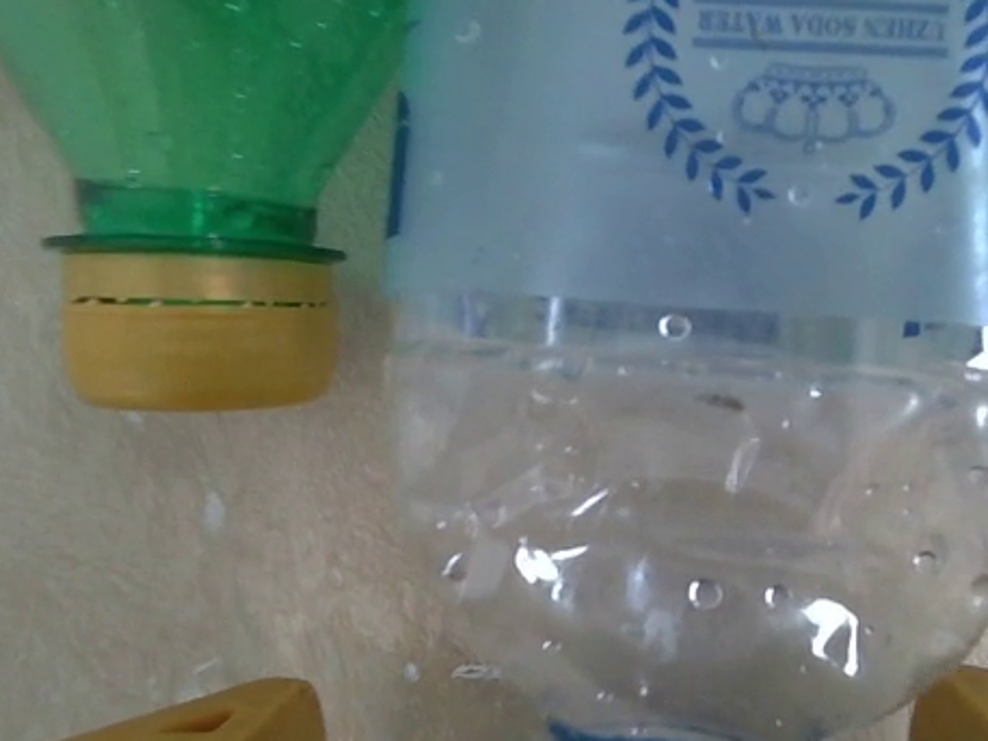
Input: Does a band rising from the image's bottom edge touch the green bottle at [204, 37] before it touches the pale blue label at [731, 318]?
Output: No.
Input: If this photo were flipped upside down, would the pale blue label at [731, 318] appear below the green bottle at [204, 37]?
Output: No.
Input: Swiping the green bottle at [204, 37] away from the gripper: right or left, from the camera's view?
Output: Left.
Input: If this photo were printed as a transparency, would the pale blue label at [731, 318] appear on the left or right when viewed face-down?
Output: Left.
Input: For someone standing behind the camera and facing the same way, is the pale blue label at [731, 318] to their left or right of the green bottle at [204, 37]?
Output: Right.
